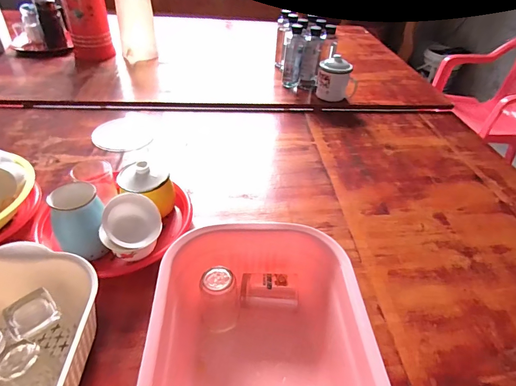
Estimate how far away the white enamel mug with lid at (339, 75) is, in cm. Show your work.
Endpoints: (336, 54), (336, 102)
Actual span ≈ 14.1 cm
Apparent span = 102 - 54 = 48 px
Focal length ≈ 350 px
Distance = focal length * actual span / apparent span = 350 * 14.1 / 48 = 102.8 cm
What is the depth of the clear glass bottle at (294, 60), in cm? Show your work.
Endpoints: (296, 23), (290, 88)
Actual span ≈ 20.0 cm
Apparent span = sqrt((296 - 290)^2 + (88 - 23)^2) = 65 px
Distance = focal length * actual span / apparent span = 350 * 20.0 / 65 = 107.7 cm
